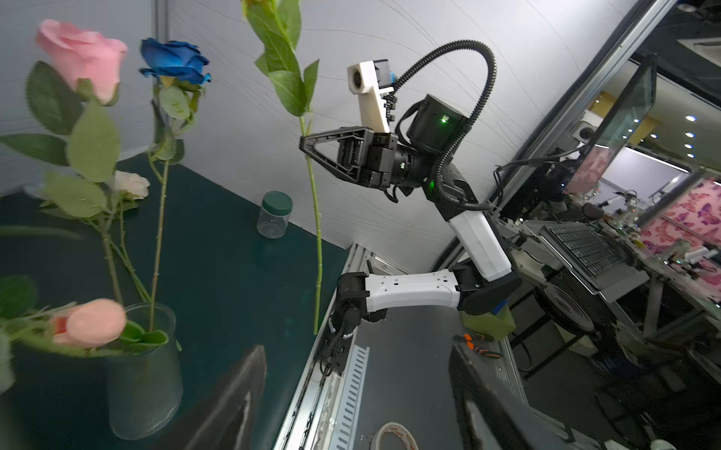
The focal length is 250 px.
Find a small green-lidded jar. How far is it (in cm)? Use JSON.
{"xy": [276, 207], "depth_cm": 69.0}
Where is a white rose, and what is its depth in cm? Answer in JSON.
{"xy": [131, 183], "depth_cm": 63.4}
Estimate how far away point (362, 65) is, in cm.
31.0
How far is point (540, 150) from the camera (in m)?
0.567
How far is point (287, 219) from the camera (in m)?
0.730
